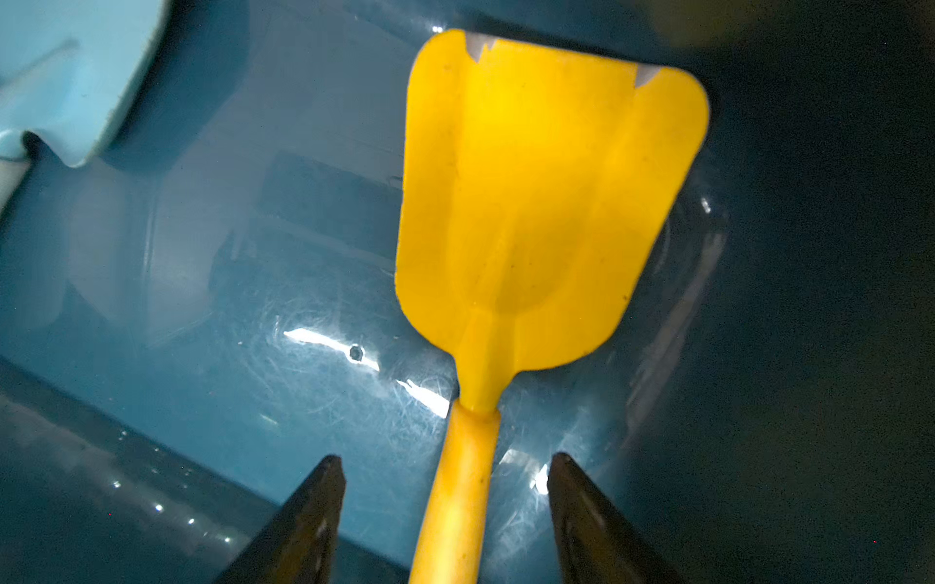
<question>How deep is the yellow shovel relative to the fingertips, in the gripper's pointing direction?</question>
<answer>Approximately 2.6 cm.</answer>
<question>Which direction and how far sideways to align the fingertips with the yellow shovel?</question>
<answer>Best guess: 2.5 cm to the right.</answer>
